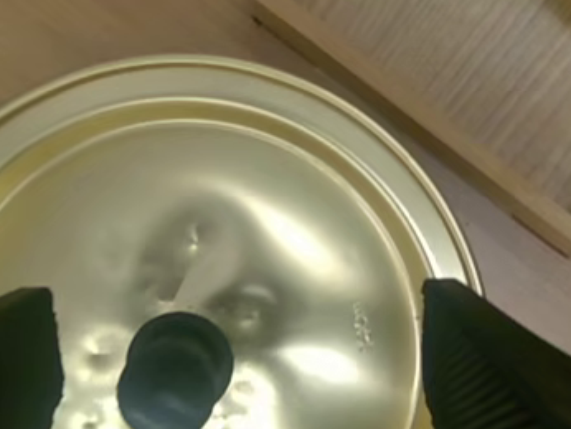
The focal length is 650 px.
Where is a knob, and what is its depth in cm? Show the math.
Position in the image: (172, 375)
Edge pixels: (125, 361), (223, 393)
Span in the image = √((223 − 125)² + (393 − 361)²) = 103 px
True span ≈ 2.4 cm
Depth = focal length × true span ÷ span in the image = 650 × 2.4 ÷ 103 = 15.1 cm
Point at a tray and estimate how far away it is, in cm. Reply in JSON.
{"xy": [421, 129], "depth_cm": 23.7}
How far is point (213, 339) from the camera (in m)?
0.165
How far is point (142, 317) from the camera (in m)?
0.170
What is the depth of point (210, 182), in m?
0.177
